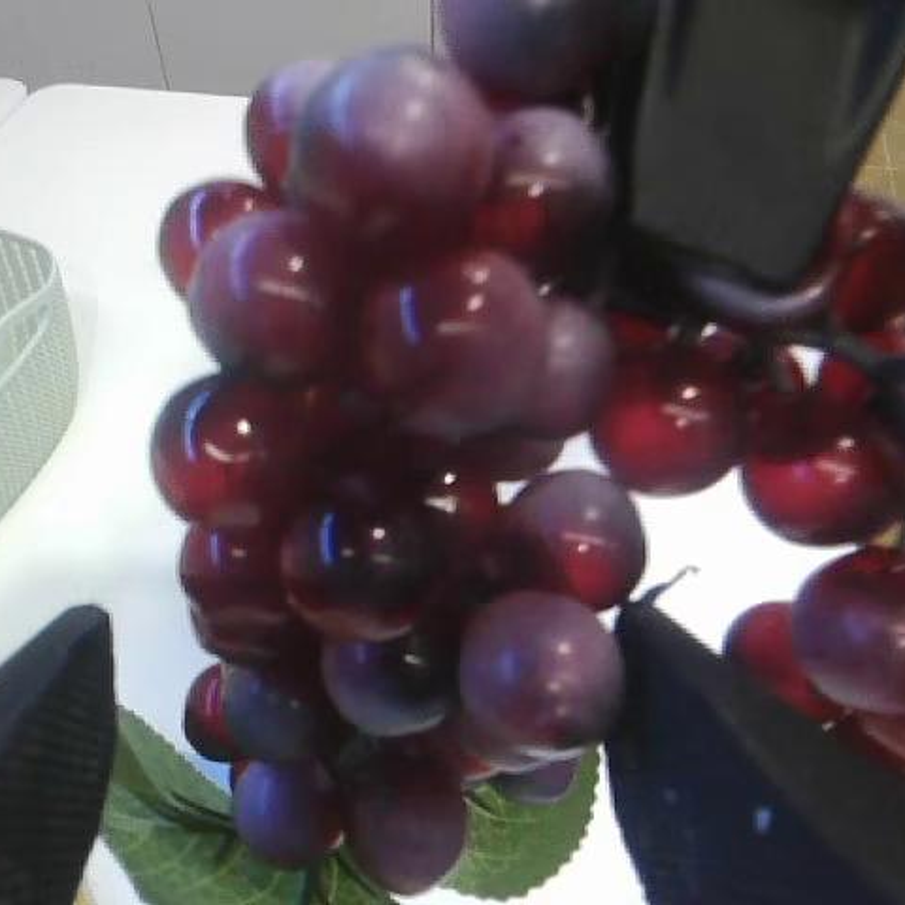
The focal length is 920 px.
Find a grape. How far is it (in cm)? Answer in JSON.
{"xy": [287, 802], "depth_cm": 12.3}
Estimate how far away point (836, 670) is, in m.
0.103
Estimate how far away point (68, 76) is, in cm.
140.0
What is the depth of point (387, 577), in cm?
9.2
